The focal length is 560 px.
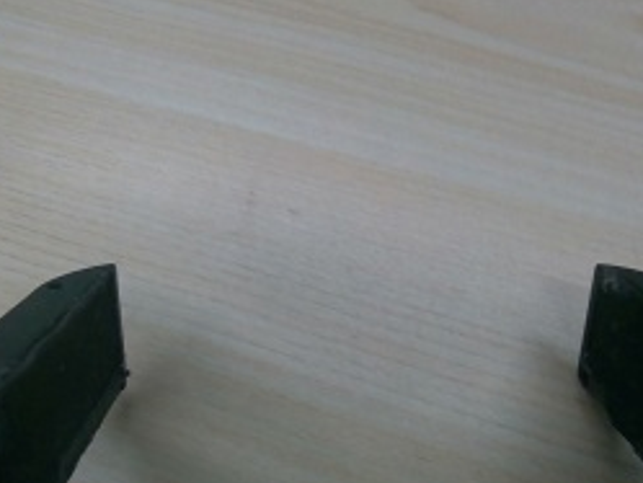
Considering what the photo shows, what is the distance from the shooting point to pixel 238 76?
143 millimetres

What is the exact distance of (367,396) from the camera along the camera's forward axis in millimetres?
106

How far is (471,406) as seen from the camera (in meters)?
0.105

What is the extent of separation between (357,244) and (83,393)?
6.5cm

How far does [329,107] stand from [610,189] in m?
0.067

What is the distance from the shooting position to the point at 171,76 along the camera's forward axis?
0.143 m

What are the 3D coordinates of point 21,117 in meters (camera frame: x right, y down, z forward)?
(-0.074, -0.031, 0.136)

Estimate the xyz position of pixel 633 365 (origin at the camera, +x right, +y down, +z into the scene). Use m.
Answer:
(0.044, 0.018, 0.080)

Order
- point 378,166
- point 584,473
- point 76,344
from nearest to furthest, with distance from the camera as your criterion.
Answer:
1. point 76,344
2. point 584,473
3. point 378,166

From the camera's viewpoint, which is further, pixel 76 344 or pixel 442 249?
pixel 442 249

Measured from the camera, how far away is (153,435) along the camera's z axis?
104 mm

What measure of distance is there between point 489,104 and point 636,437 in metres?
0.085

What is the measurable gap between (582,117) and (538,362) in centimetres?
6.3

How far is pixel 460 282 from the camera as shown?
0.386 feet

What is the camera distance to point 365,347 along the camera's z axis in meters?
0.110

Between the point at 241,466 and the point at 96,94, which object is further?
the point at 96,94

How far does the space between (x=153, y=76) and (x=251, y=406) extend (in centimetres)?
8.8

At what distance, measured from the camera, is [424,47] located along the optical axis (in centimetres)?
14.7

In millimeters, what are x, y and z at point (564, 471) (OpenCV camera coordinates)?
(44, 41, 101)

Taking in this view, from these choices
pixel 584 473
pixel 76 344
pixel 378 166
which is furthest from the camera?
pixel 378 166

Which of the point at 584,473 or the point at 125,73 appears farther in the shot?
the point at 125,73

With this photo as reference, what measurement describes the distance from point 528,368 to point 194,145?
3.45 inches

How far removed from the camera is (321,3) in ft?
0.508
